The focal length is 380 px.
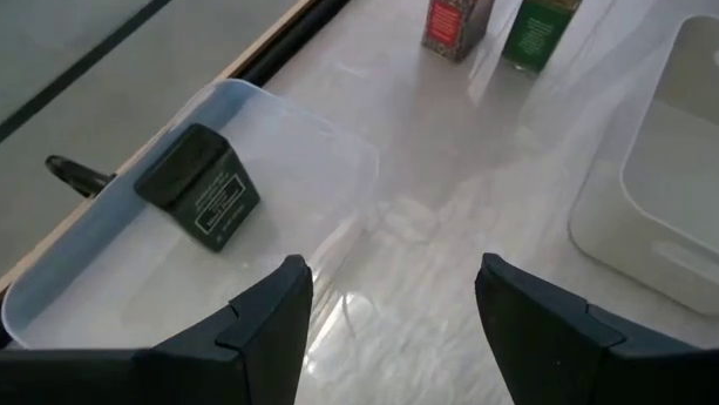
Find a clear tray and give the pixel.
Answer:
(294, 146)

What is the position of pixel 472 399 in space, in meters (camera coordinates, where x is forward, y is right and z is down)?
(0.253, 0.076, 0.133)

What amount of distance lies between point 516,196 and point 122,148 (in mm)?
1403

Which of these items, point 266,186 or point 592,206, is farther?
point 266,186

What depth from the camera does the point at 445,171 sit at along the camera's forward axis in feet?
1.077

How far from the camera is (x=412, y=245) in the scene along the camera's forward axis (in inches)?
11.82

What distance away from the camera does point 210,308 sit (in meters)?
0.279

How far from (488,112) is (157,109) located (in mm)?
1368

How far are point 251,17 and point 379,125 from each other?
1.476 metres

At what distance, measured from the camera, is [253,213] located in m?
0.313

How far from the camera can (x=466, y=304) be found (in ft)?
0.918

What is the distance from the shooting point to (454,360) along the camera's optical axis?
26.4cm

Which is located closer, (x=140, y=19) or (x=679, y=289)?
(x=679, y=289)

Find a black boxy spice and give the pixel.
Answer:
(199, 184)

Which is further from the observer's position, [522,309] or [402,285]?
[402,285]

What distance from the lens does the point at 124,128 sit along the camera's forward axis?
1356 mm

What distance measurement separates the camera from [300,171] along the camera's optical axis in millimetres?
329

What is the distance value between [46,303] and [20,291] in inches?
0.86

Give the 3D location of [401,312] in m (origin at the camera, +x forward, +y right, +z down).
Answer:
(0.278, 0.031, 0.081)
